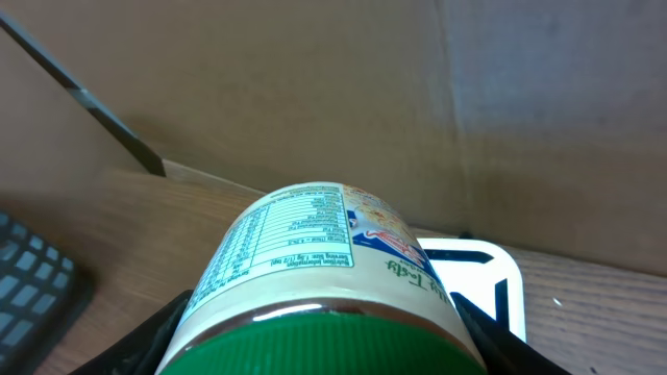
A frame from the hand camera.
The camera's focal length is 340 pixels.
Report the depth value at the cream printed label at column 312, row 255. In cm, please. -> Around 7.2 cm.
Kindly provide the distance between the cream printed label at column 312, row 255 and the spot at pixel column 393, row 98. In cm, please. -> roughly 17.3 cm
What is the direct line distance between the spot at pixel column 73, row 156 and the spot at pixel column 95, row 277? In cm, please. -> Estimated: 38.2 cm.
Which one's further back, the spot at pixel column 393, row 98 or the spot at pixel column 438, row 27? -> The spot at pixel column 393, row 98 is more distant.
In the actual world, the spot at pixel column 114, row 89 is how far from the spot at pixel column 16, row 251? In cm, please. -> Looks like 22.8 cm.
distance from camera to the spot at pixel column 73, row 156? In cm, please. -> It's roughly 71.8 cm from the lens.
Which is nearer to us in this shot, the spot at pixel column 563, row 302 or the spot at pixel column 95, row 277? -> The spot at pixel column 563, row 302, it seems.
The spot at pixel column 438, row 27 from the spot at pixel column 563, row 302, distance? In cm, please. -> The distance is about 21.2 cm.
